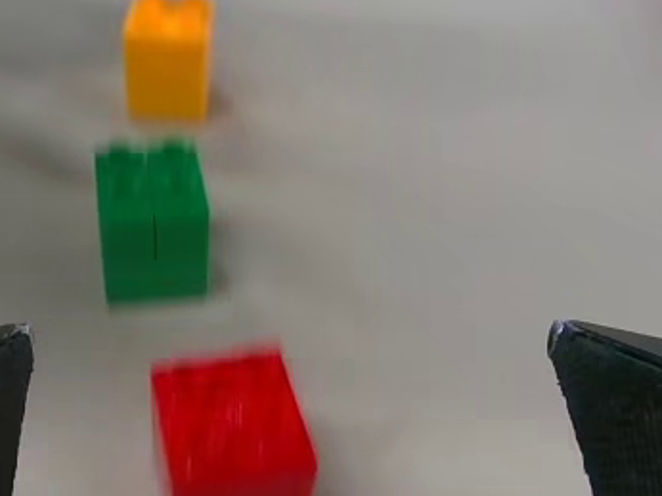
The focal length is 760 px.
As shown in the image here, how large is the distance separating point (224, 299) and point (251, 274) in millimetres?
13

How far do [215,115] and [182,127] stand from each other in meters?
0.01

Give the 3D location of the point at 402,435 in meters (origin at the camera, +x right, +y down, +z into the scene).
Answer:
(0.017, 0.047, 0.192)

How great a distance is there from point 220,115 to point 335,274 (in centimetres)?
9.1

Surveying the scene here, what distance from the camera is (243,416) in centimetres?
15.2

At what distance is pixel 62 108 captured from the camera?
27.8cm

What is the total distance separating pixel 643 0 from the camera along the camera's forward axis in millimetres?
420

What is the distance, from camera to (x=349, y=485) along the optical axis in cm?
18.1

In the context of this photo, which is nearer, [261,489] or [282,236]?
[261,489]

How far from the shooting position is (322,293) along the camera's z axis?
0.756ft

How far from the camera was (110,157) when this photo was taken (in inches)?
8.08

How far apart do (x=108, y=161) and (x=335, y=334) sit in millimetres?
80

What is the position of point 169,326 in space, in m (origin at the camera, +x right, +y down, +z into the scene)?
(-0.046, 0.022, 0.211)

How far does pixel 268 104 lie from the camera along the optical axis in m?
0.30

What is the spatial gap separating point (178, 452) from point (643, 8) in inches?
14.34

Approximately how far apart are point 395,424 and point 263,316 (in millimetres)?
50

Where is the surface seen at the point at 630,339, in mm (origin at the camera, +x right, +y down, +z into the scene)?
(34, 11, 93)

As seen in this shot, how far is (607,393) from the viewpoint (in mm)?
94

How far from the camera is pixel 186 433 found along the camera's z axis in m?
0.15
